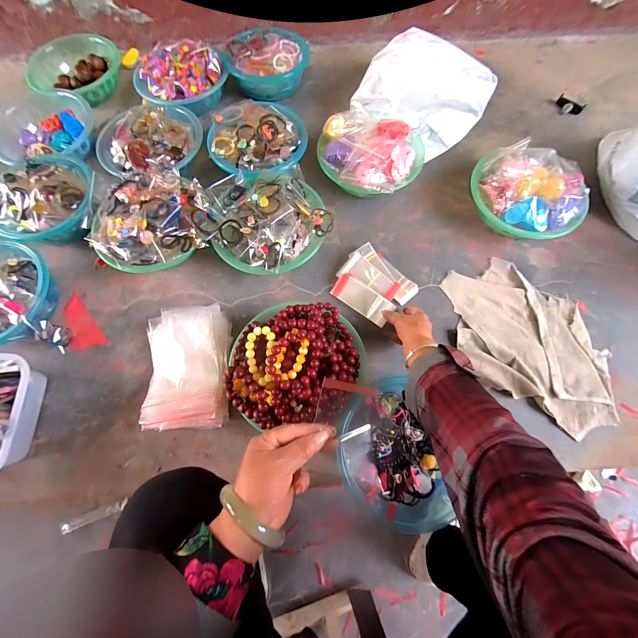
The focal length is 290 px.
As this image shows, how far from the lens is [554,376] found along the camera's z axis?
1.877 feet

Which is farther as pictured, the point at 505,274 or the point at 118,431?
the point at 505,274

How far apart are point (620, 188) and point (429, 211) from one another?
0.411 m

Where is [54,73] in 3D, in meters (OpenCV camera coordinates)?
(-0.725, -0.673, 0.807)

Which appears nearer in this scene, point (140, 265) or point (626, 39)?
point (140, 265)

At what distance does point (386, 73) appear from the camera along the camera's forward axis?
662 mm

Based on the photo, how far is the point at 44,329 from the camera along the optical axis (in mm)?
560

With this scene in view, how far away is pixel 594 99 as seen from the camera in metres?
0.851

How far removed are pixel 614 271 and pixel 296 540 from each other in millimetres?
926

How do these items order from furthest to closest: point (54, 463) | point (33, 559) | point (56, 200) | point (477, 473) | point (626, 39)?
1. point (626, 39)
2. point (33, 559)
3. point (56, 200)
4. point (54, 463)
5. point (477, 473)

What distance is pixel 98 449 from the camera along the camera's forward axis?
0.548m

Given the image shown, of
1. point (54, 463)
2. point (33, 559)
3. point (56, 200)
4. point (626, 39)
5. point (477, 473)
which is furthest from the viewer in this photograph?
point (626, 39)

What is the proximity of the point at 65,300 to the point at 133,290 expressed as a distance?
0.147 metres

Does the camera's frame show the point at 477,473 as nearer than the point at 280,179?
Yes

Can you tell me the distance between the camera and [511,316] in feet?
2.047

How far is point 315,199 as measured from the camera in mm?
636

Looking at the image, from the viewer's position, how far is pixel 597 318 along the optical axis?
0.625 meters

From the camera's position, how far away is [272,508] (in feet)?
0.903

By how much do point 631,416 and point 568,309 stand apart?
22.2 cm

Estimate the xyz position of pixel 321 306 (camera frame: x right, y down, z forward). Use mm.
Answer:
(4, -22, 541)

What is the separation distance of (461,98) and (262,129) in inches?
20.36

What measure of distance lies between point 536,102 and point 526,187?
0.472 metres

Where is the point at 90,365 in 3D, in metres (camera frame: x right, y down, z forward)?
(-0.453, 0.093, 0.584)
